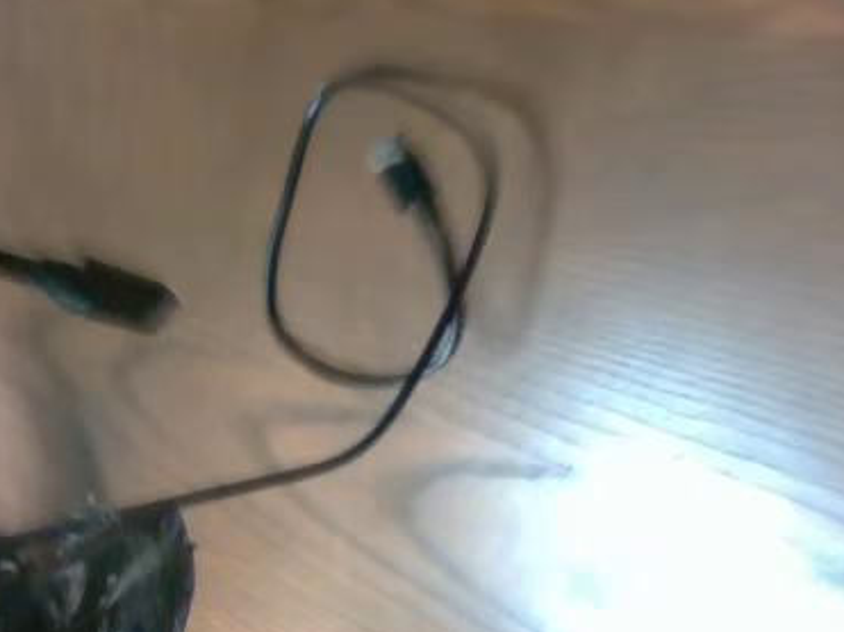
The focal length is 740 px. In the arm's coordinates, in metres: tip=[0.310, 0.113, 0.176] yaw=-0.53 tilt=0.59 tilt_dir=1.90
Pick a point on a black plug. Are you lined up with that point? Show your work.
Black plug: at (108, 294)
Where the gripper would land: (756, 361)
Gap right in the picture: about -0.366 m
Gap up in the picture: about 0.011 m
Picture right, in the arm's axes = (cos(yaw), sin(yaw)) = (cos(-0.53), sin(-0.53)) = (0.863, -0.506)
Picture up, in the arm's axes = (-sin(yaw), cos(yaw)) = (0.506, 0.863)
Move = gap right * picture right + gap up * picture up = -0.366 * (0.863, -0.506) + 0.011 * (0.506, 0.863) = (-0.310, 0.195) m
Goal = tip + move = (0.310, 0.113) + (-0.310, 0.195) = (0.000, 0.308) m
Distance to move = sqrt((-0.310)^2 + 0.195^2) = 0.366 m
Lined up (within 0.02 m)? 0.366 >= 0.02, so no
